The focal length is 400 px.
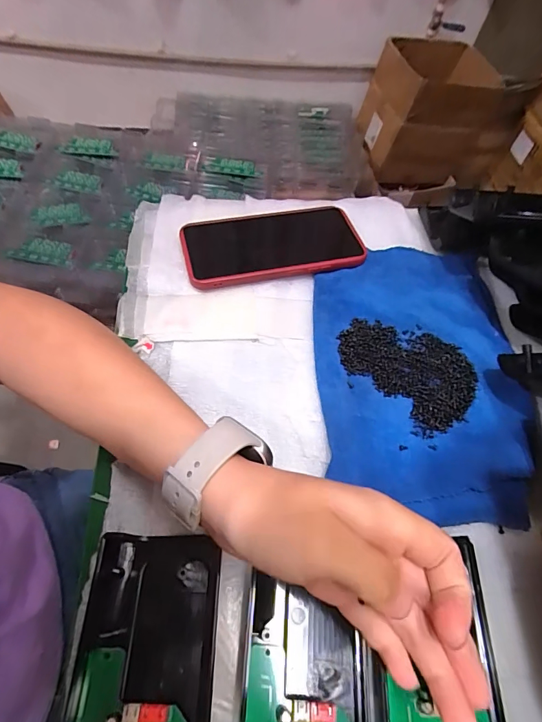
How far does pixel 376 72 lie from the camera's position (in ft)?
4.046

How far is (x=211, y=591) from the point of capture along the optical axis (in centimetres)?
23.8

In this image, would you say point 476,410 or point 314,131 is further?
point 314,131

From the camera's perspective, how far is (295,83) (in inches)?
54.26

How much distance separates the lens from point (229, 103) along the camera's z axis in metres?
1.347

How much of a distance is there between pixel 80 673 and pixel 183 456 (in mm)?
126

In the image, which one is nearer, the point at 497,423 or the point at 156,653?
the point at 156,653

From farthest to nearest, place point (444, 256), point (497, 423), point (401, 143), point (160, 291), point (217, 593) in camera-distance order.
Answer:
point (401, 143) > point (444, 256) > point (160, 291) > point (497, 423) > point (217, 593)

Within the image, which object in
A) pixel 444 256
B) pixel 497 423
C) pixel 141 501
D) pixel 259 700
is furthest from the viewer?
pixel 444 256

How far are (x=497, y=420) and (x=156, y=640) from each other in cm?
26.7

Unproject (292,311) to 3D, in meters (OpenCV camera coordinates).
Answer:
(0.018, -0.044, 0.346)

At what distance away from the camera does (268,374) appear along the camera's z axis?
316mm

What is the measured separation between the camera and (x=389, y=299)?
35.6 centimetres

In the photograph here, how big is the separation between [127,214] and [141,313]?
1.748ft

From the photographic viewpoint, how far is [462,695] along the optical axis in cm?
18.3

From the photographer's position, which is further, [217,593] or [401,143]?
[401,143]

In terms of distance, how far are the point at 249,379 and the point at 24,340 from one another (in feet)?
0.515

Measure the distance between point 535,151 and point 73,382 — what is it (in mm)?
1661

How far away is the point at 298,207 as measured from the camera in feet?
1.316

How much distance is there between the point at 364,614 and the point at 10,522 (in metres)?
0.320

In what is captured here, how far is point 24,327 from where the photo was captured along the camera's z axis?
0.269m

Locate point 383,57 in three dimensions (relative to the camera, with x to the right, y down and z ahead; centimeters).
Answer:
(34.1, -92.3, 119.5)

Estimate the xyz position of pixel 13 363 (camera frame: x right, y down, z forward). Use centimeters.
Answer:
(-17.6, 0.1, 27.3)
